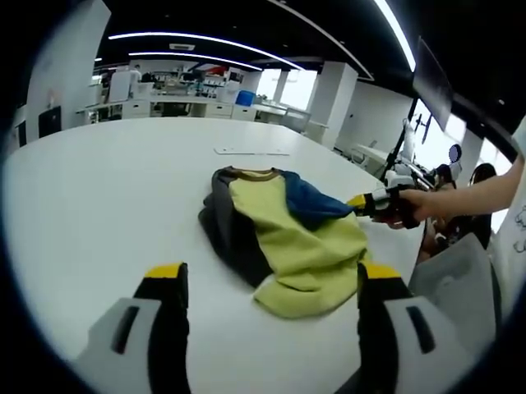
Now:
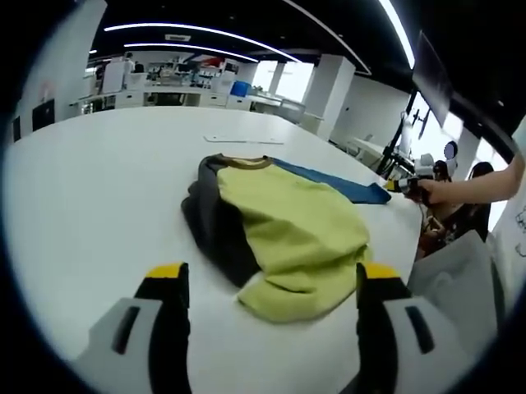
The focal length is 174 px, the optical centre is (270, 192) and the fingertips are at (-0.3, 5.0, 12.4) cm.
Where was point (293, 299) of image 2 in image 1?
[302, 297]
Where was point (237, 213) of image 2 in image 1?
[250, 223]
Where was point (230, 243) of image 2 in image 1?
[245, 249]
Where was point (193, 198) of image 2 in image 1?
[210, 209]
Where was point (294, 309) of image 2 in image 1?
[303, 306]
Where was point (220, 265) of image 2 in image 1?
[237, 269]
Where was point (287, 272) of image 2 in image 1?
[296, 274]
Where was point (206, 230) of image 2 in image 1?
[225, 238]
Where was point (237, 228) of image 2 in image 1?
[251, 236]
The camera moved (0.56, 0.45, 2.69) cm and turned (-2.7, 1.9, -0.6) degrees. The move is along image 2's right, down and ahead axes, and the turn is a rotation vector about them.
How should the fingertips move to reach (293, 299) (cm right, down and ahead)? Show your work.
In image 1: (302, 297)
Lens distortion: too large to triangulate
Depth by eye: about 14.8 cm
Right of the camera: about 2.3 cm
Down from the camera: about 10.7 cm
Offset = (right, down, depth) - fingertips = (2.3, 10.7, 14.8) - (-0.3, 5.0, 12.4) = (2.6, 5.7, 2.4) cm
If I closed now, would that point be between the fingertips? no
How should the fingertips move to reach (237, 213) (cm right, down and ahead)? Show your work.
In image 1: (250, 223)
Lens distortion: small
Corrected for the turn = (250, 223) rotated by (2.7, -1.9, 0.6) degrees = (244, 214)
Parallax in x = 244 - 237 = 7 px, too small to triangulate
Depth by eye: about 21.7 cm
Right of the camera: about -4.2 cm
Down from the camera: about 2.8 cm
Offset = (right, down, depth) - fingertips = (-4.2, 2.8, 21.7) - (-0.3, 5.0, 12.4) = (-3.9, -2.2, 9.3) cm
If I closed now, would that point be between the fingertips? no
